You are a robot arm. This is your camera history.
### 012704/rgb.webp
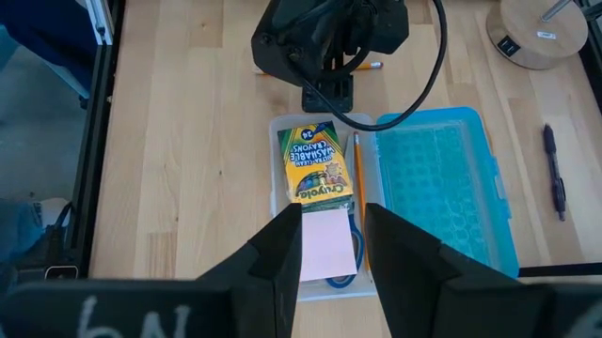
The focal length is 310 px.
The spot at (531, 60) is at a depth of 0.45 m.
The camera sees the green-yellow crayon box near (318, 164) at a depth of 0.36 m.
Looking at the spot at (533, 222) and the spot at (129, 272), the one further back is the spot at (533, 222).
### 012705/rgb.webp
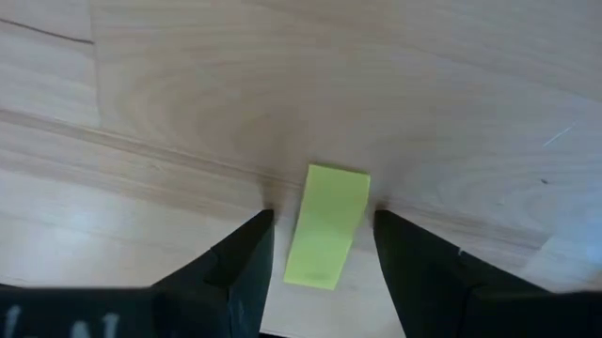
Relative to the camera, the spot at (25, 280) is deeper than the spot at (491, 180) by 0.04 m.
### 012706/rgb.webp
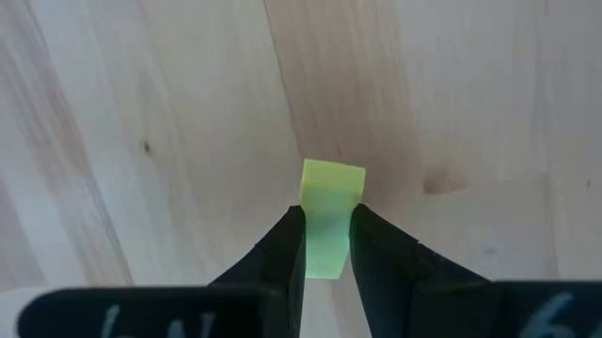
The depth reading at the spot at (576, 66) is 0.11 m.
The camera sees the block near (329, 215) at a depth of 0.10 m.
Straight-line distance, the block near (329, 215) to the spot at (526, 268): 0.09 m.
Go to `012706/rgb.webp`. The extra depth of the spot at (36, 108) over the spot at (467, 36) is 0.03 m.
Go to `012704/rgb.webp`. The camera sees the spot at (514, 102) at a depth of 0.45 m.
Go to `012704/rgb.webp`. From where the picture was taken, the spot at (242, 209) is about 0.38 m away.
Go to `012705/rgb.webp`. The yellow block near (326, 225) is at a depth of 0.10 m.
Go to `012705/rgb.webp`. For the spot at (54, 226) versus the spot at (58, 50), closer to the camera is the spot at (58, 50).
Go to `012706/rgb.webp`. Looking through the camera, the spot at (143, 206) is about 0.14 m away.
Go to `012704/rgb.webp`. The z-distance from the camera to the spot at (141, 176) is 0.38 m.
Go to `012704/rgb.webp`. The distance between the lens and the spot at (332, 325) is 0.35 m.
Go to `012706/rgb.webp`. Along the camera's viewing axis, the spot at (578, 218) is 0.12 m out.
